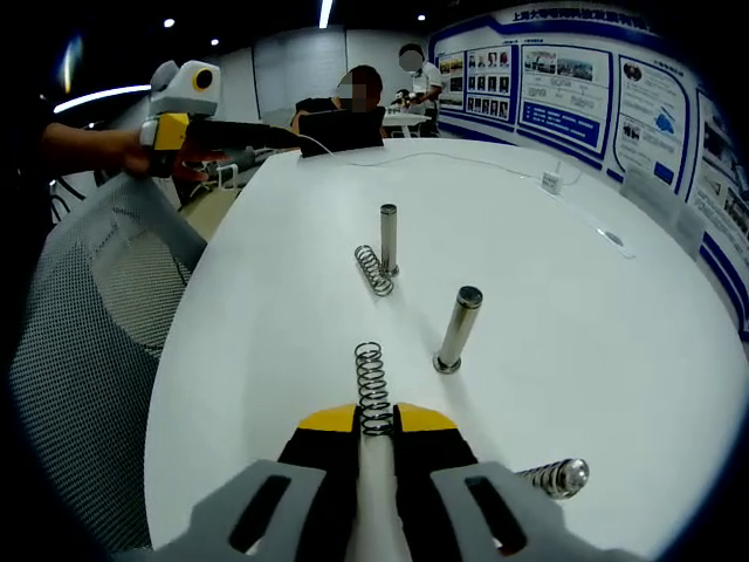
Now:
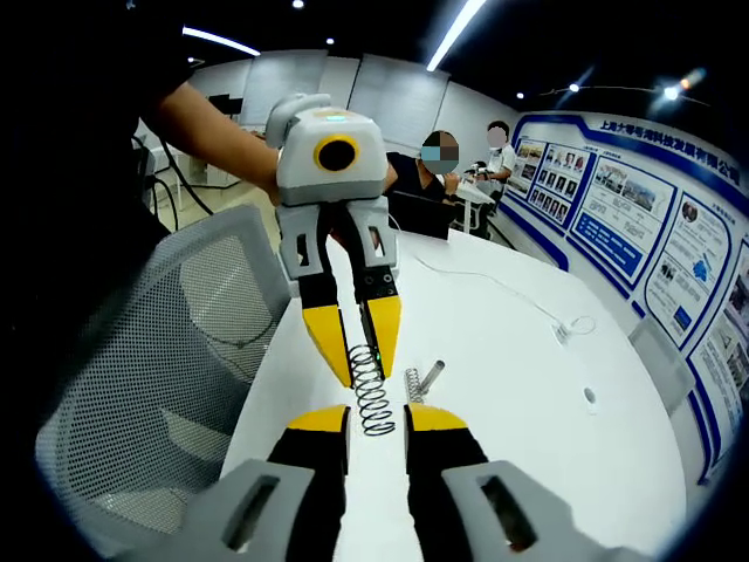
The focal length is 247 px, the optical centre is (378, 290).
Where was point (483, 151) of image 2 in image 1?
[404, 79]
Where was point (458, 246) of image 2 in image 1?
[397, 146]
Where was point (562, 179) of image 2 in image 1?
[492, 79]
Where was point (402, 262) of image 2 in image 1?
[333, 172]
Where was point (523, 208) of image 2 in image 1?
[464, 120]
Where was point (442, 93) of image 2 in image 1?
[344, 43]
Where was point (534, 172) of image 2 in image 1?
[462, 82]
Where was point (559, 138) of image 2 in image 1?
[476, 43]
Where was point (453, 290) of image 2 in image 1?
[401, 174]
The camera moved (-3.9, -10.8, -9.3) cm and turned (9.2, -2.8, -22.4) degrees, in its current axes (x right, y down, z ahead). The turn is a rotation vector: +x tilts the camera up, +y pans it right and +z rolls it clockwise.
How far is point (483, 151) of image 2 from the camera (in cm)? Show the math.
Same point in image 1: (404, 79)
Lens distortion: too large to triangulate
Depth ≈ 386.7 cm
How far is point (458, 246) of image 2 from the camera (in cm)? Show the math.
Same point in image 1: (397, 146)
Lens distortion: too large to triangulate
Depth ≈ 74.0 cm
